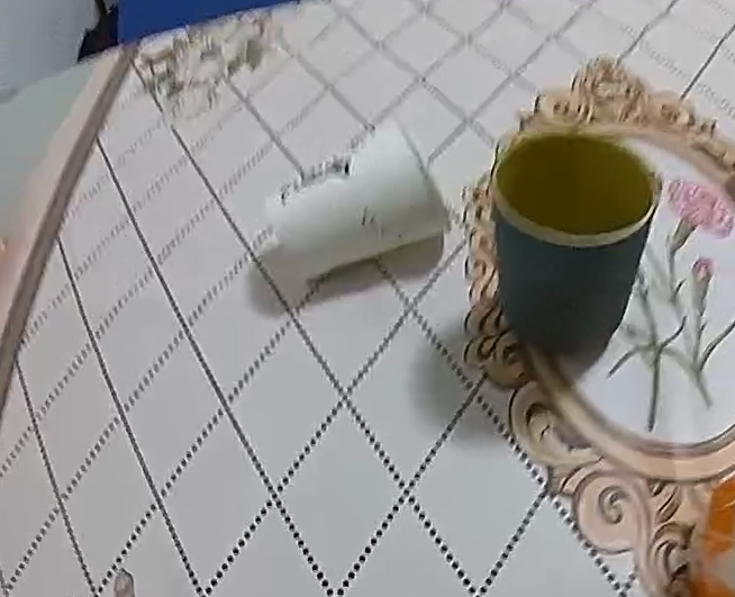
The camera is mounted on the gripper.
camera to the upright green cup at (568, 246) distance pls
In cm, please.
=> 27.4 cm
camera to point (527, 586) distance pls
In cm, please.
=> 29.4 cm
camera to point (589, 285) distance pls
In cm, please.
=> 29.9 cm
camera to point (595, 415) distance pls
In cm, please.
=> 33.8 cm
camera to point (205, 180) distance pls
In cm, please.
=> 49.7 cm
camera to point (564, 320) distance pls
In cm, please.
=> 32.6 cm
